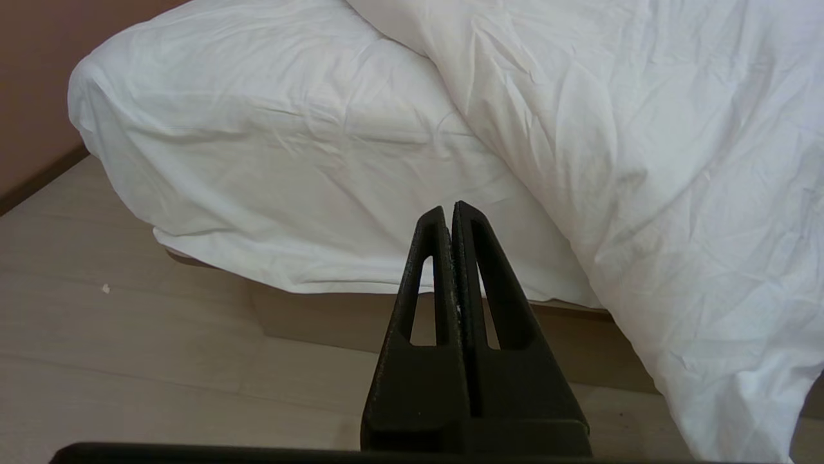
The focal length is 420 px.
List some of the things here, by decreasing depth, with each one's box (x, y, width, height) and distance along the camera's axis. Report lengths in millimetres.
white bed sheet: [69, 0, 530, 307]; 497 mm
white blanket: [350, 0, 474, 461]; 342 mm
bed: [69, 0, 755, 461]; 341 mm

